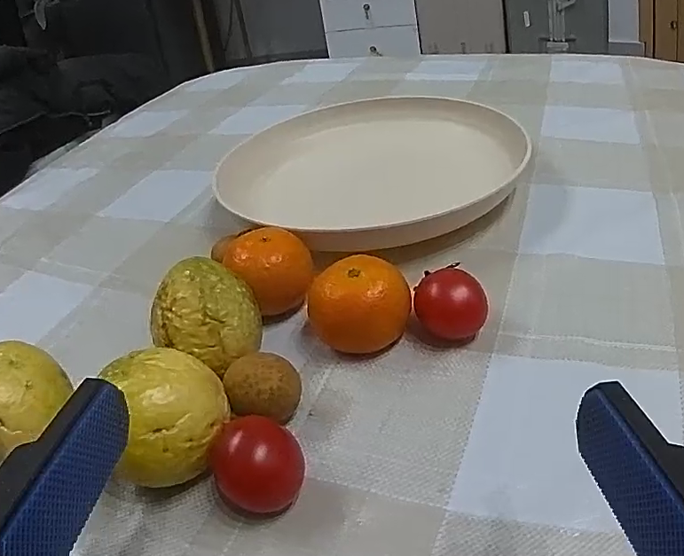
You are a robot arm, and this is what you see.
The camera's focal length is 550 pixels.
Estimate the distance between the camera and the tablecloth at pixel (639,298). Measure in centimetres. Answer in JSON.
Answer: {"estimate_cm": 23.4}
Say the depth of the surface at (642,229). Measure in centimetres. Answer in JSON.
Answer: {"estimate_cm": 28.0}
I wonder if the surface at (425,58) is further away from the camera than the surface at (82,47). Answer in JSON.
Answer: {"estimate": false}
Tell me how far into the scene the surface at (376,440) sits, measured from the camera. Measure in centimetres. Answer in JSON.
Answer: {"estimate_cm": 20.1}
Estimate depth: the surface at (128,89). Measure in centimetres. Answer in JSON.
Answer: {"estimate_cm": 104.1}
